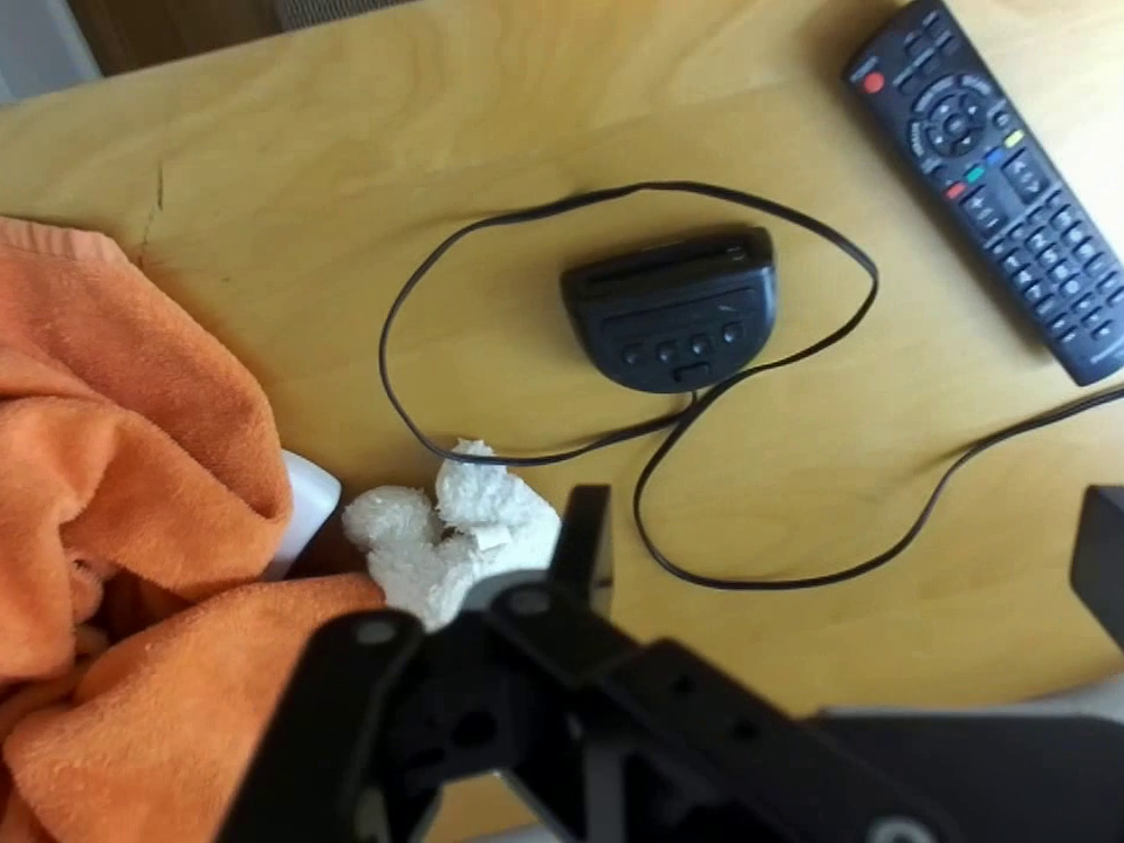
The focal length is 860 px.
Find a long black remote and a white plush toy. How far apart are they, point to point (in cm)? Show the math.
Long black remote: at (926, 86), depth ≈ 36.0 cm
White plush toy: at (437, 548), depth ≈ 41.2 cm
Difference in the image plane ≈ 29.7 cm
Depth difference = 41.2 − 36.0 = 5.2 cm
Total distance = √(difference in the image plane² + depth difference²) = √(29.7² + 5.2²) = 30.2 cm
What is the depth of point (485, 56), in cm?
35.6
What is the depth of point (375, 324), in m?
0.40
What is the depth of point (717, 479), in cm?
46.4
